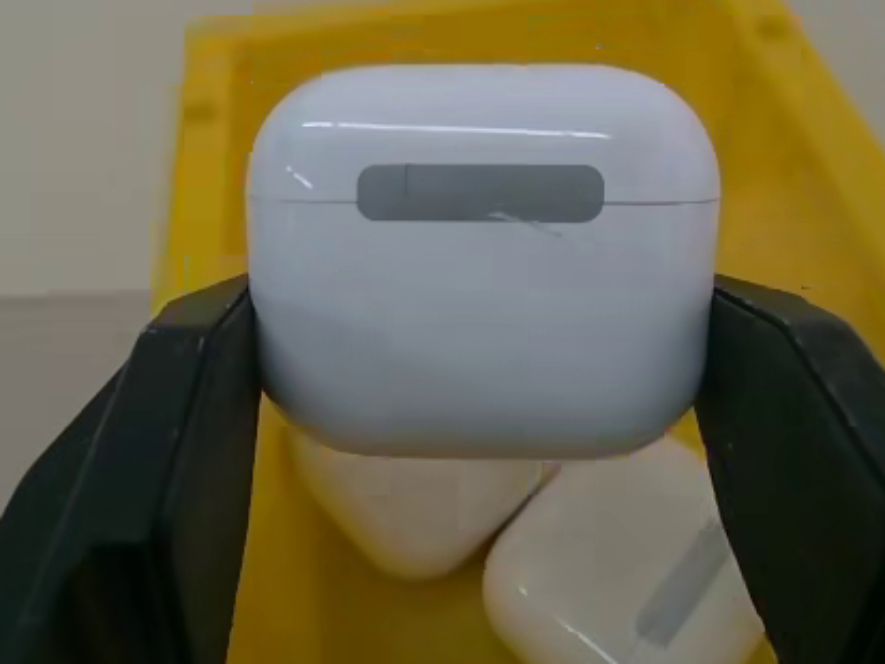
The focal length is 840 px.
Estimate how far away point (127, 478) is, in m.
0.062
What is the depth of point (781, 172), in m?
0.145
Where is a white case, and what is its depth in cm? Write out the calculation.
Location: (483, 255)
Endpoints: (249, 262), (714, 262)
Size in pixels = 714 − 249 = 465 px
True size ≈ 4.8 cm
Depth = focal length × true size ÷ size in pixels = 840 × 4.8 ÷ 465 = 8.7 cm
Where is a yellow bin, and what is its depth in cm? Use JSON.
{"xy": [817, 127], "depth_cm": 13.5}
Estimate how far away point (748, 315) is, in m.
0.083
